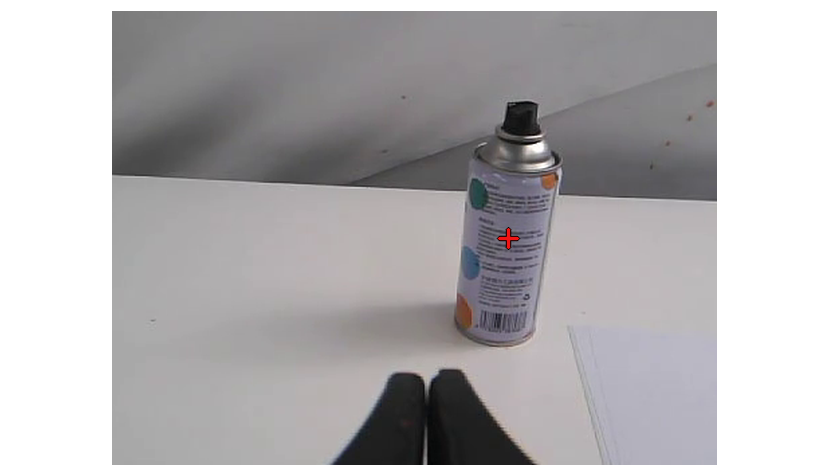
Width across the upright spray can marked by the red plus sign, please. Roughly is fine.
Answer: Approximately 53 mm.
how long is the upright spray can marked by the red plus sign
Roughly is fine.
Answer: Approximately 164 mm.
